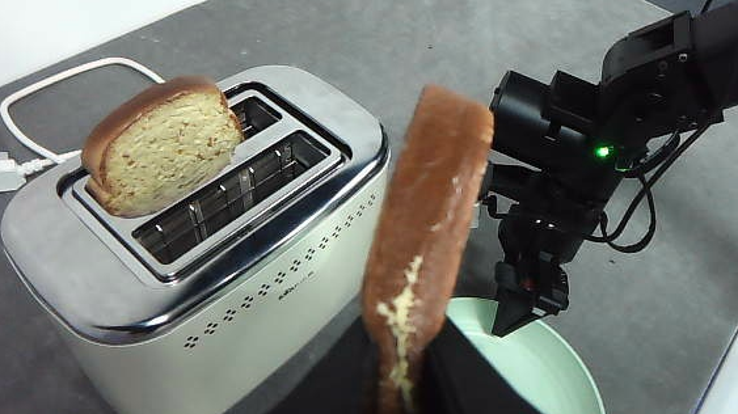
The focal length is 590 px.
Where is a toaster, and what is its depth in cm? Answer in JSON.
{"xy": [195, 296], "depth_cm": 34.8}
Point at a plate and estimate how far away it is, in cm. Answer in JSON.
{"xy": [557, 370], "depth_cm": 52.5}
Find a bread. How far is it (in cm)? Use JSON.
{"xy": [425, 232], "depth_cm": 9.6}
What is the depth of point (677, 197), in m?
0.703
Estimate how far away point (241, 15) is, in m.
0.858
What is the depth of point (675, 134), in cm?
40.2
